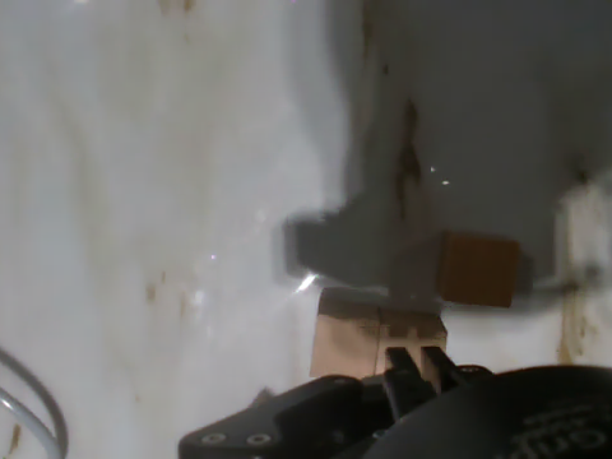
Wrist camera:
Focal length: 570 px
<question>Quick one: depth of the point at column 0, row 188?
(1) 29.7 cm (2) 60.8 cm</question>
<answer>(1)</answer>
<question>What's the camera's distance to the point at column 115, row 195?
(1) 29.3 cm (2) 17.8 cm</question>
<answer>(1)</answer>
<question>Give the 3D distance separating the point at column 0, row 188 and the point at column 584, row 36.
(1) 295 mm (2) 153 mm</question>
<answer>(1)</answer>
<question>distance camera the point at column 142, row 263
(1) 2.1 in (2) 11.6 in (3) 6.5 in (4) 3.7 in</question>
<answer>(2)</answer>
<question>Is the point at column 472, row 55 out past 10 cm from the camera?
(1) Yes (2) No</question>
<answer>(1)</answer>
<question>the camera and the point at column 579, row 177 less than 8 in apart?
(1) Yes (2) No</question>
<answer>(2)</answer>
